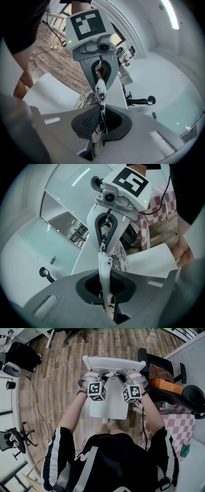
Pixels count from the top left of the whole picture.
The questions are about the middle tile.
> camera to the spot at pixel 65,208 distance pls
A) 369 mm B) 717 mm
B) 717 mm
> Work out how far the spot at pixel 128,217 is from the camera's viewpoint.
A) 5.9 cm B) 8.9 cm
B) 8.9 cm
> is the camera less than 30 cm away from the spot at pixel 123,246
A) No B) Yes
A) No
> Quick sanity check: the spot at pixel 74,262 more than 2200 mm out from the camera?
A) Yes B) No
B) No
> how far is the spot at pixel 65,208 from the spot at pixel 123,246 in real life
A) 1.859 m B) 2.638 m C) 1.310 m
C) 1.310 m
